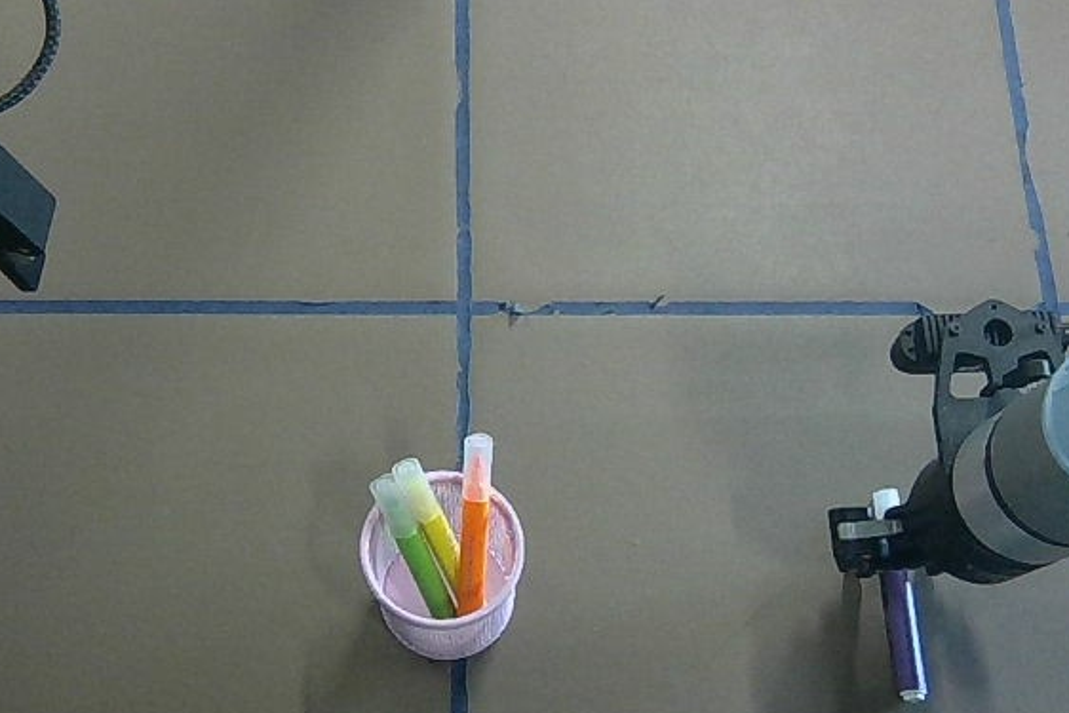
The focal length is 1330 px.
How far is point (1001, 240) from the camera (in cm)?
92.7
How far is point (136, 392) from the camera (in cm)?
87.3
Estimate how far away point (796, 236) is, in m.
0.925
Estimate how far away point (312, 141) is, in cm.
94.4
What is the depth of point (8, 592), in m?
0.825
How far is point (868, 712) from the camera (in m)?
0.801
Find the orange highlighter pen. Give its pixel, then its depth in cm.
(474, 489), 74.1 cm
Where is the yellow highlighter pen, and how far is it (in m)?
(425, 501), 0.750 m
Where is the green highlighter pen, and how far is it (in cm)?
(388, 497), 73.6 cm
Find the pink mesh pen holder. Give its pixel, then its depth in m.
(446, 487), 0.758 m
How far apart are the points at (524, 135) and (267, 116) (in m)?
0.184
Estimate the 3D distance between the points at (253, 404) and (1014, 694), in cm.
51.2
